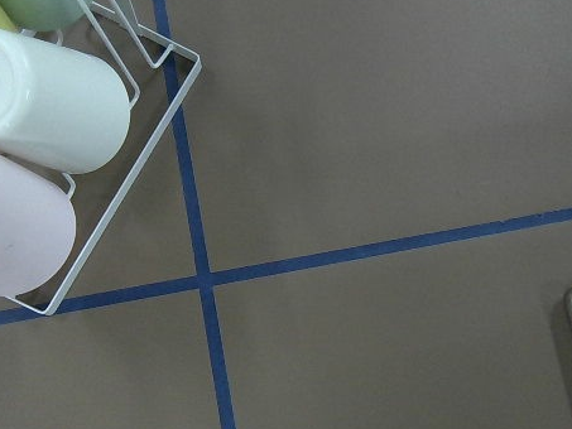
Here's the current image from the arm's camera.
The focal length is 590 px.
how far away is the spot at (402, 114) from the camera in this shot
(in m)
Roughly 0.476 m from the viewpoint.

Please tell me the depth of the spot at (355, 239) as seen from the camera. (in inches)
I'd estimate 17.7 in.

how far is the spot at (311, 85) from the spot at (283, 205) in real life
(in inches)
That's roughly 4.1 in.

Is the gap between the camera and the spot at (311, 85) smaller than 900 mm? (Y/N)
Y

